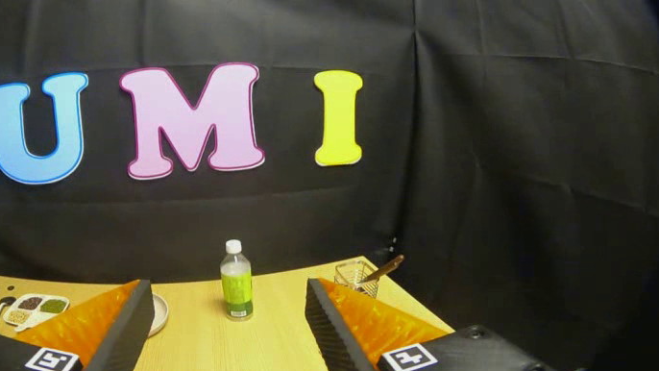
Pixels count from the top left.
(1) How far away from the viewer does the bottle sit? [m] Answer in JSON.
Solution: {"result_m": 0.570}
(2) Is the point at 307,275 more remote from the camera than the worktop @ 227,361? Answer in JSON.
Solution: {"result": true}
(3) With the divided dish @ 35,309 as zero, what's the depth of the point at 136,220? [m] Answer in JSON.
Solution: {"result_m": 0.275}
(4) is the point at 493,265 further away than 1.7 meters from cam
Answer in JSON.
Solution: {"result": false}
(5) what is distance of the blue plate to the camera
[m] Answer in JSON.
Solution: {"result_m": null}
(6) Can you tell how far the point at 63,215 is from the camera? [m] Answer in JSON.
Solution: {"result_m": 0.611}
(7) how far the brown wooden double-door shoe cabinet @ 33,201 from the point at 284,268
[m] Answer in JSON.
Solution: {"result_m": null}
